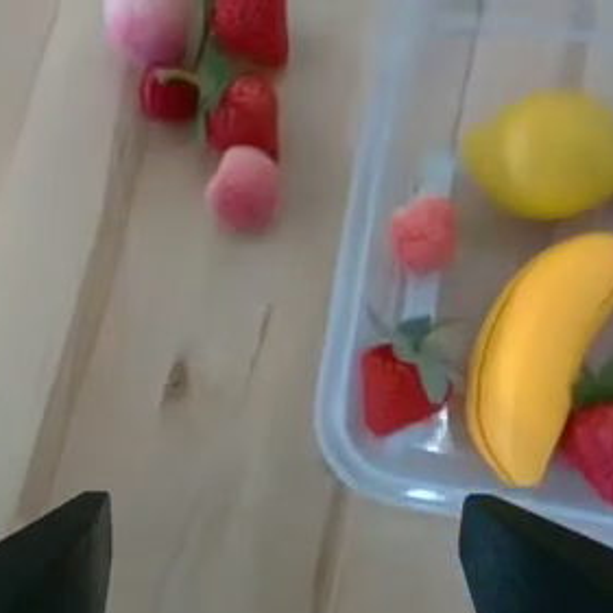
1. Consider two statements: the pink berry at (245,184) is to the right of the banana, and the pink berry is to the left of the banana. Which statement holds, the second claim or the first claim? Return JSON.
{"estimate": "the second claim"}
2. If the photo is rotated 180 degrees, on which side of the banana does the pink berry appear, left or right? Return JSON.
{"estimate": "right"}
